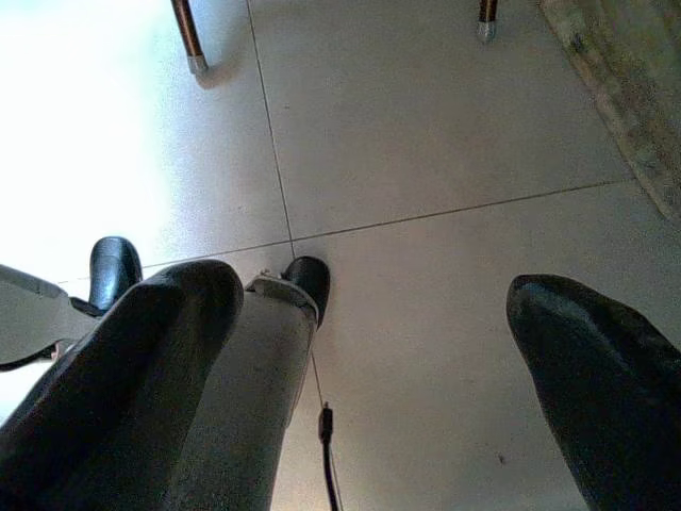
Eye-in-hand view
- Let me know the depth of the surface at (654, 182).
A. 325 millimeters B. 619 millimeters
- B
- Estimate depth: the surface at (180, 208).
A. 384 millimeters B. 615 millimeters
- B
- How far back from the lens is the surface at (29, 231)?
A. 1526 millimeters B. 970 millimeters C. 2402 millimeters D. 616 millimeters
- D
